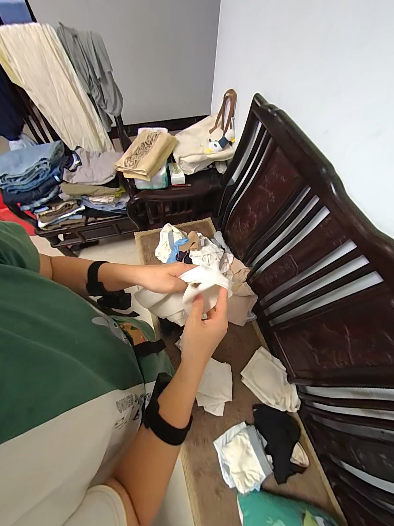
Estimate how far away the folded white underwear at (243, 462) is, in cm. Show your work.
Edges: (240, 423), (258, 490)
Actual size ~ 26.1 cm
Apparent size = sqrt((258 - 240)**2 + (490 - 423)**2) = 69 px
Focal length ~ 190 px
Distance = focal length * actual size / apparent size = 190 * 26.1 / 69 = 71.9 cm
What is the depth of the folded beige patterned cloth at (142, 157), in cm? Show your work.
Edges: (165, 129), (128, 178)
Actual size ~ 33.4 cm
Apparent size = sqrt((165 - 128)**2 + (178 - 129)**2) = 61 px
Distance = focal length * actual size / apparent size = 190 * 33.4 / 61 = 104.0 cm
